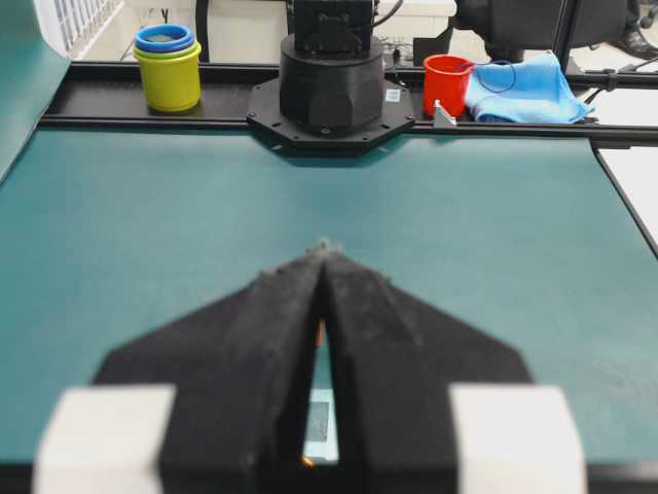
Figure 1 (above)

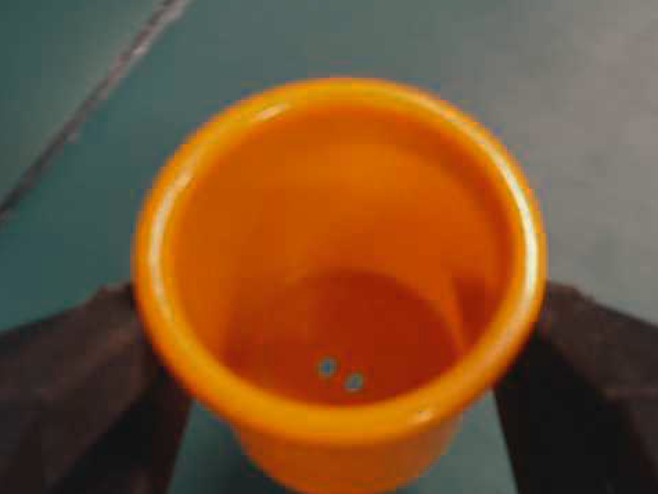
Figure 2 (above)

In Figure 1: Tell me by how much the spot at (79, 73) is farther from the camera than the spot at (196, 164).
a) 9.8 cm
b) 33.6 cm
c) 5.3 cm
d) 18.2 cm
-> d
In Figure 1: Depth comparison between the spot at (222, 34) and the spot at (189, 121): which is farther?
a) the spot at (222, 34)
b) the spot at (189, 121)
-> a
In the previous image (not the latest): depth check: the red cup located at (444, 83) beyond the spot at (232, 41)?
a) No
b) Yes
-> a
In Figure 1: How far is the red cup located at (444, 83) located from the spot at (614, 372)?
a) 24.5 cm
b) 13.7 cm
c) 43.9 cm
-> c
